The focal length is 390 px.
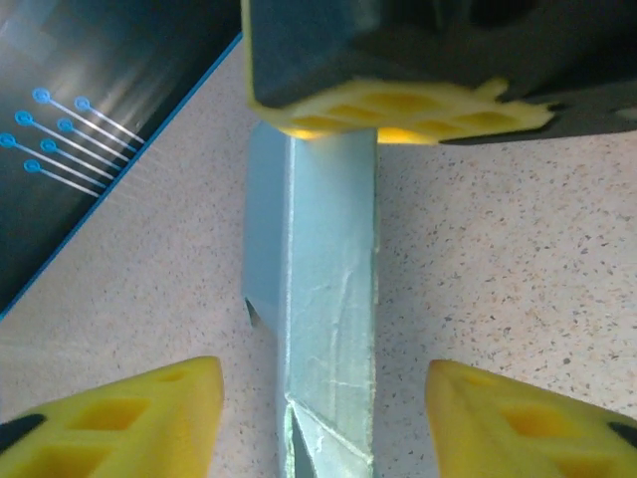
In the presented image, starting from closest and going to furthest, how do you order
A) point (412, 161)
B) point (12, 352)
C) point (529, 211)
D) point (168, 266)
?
point (529, 211) < point (412, 161) < point (168, 266) < point (12, 352)

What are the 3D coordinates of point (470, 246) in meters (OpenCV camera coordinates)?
(0.112, 0.006, 0.285)

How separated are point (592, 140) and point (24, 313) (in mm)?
722

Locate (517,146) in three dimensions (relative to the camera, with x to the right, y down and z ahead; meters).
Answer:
(0.150, -0.069, 0.291)

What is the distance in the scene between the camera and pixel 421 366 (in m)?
0.276

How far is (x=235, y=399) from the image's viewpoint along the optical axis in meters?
0.343

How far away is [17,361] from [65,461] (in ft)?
2.061

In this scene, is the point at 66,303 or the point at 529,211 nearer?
the point at 529,211

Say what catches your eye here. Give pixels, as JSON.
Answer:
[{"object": "paper box", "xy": [328, 259]}]

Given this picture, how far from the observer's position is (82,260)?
53.8cm

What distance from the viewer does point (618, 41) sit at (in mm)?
39

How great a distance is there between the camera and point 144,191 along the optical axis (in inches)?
20.24

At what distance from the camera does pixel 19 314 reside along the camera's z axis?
0.579 metres

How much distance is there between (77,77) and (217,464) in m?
0.474

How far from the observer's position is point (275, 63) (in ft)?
0.173

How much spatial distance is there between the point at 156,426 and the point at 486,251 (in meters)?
0.263

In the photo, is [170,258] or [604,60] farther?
[170,258]

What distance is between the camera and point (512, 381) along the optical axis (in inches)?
3.05
